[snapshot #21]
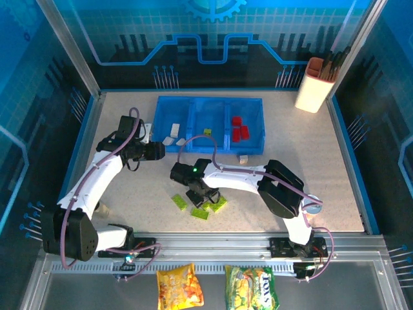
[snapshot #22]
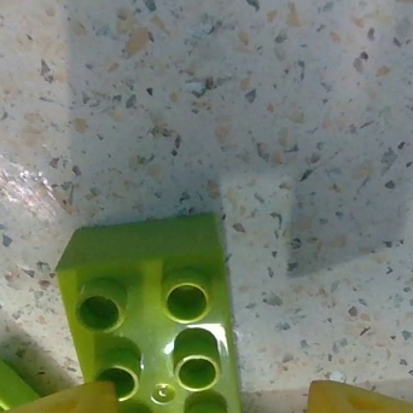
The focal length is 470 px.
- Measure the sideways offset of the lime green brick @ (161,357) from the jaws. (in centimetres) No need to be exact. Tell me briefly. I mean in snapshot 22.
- Close to 1 centimetre to the left.
